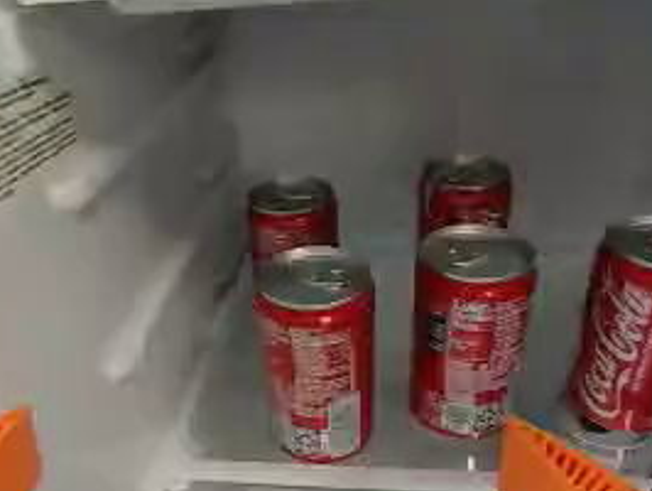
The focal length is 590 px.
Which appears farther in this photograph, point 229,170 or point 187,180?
point 229,170

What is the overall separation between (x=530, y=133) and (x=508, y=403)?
24.3 cm

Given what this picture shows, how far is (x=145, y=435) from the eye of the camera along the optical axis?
293 millimetres

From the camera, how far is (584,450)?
335 mm

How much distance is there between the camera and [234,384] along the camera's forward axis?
1.252ft

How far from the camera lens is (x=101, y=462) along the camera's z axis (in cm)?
24.8

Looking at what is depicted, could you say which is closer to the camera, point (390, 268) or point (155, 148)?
point (155, 148)

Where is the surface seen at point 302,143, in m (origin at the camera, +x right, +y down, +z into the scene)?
(-0.020, -0.081, 0.490)

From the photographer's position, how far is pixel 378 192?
50.6cm

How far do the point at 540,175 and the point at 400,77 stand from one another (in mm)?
138

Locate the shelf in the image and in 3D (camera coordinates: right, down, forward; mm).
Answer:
(388,477), at (32, 122, 299)

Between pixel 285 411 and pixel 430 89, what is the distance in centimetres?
28.3

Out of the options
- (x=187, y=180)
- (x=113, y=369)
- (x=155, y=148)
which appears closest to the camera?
(x=113, y=369)

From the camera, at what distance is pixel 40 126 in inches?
8.25

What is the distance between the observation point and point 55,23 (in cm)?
21.7

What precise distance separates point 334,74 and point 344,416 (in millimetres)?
277

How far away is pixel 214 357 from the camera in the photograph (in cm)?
38.9

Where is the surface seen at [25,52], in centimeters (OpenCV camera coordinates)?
(-10.4, -6.6, 20.0)
